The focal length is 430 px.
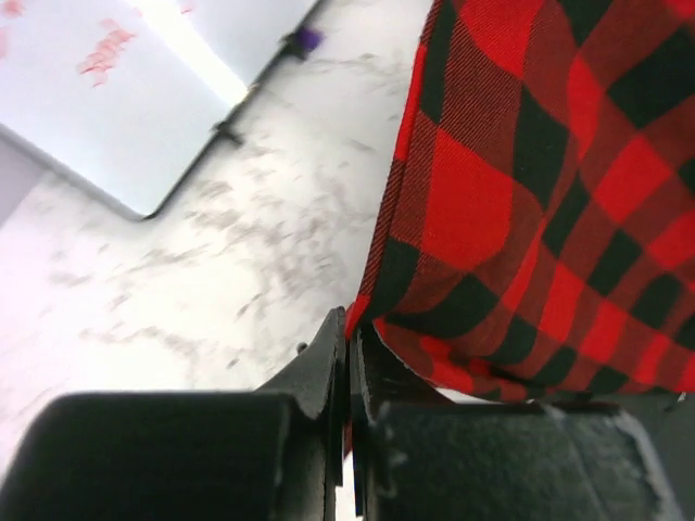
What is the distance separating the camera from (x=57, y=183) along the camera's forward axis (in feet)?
2.017

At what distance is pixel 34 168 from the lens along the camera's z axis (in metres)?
0.611

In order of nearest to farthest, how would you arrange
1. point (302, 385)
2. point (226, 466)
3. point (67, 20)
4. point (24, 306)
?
point (226, 466) < point (302, 385) < point (67, 20) < point (24, 306)

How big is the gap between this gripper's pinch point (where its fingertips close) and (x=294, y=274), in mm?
357

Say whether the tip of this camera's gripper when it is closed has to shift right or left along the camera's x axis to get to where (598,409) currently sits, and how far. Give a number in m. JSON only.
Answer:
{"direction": "right", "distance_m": 0.021}

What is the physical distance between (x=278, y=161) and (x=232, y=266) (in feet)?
0.477

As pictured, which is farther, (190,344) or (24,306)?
(24,306)

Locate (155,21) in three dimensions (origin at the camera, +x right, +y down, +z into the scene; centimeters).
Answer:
(-23.6, -28.8, 50.3)

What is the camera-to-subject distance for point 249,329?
1.624 ft

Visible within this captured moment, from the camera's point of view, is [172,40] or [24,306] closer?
[172,40]

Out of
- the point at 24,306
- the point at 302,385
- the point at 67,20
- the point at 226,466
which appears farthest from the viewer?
the point at 24,306

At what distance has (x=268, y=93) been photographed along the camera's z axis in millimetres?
572

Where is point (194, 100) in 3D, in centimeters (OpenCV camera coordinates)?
(-19.8, -20.3, 52.9)

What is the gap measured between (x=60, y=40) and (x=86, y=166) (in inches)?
5.51

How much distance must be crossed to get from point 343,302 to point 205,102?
307 mm

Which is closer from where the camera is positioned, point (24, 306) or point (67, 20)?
point (67, 20)

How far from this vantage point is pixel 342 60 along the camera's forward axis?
56.0cm

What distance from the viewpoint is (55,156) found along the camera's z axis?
49.2 centimetres

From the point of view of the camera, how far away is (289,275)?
0.501m

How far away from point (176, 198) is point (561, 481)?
0.595 m

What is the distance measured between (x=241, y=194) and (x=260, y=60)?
0.177 m

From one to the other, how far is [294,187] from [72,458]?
0.511m

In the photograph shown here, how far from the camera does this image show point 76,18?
1.570 ft

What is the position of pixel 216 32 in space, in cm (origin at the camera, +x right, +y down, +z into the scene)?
(-17.1, -28.7, 52.5)

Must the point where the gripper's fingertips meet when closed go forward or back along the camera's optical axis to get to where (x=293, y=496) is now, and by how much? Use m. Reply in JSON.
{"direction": "back", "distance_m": 0.101}

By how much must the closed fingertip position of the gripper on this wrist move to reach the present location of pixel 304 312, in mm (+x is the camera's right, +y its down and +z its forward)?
(-54, 38, 337)

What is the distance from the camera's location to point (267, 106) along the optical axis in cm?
56.7
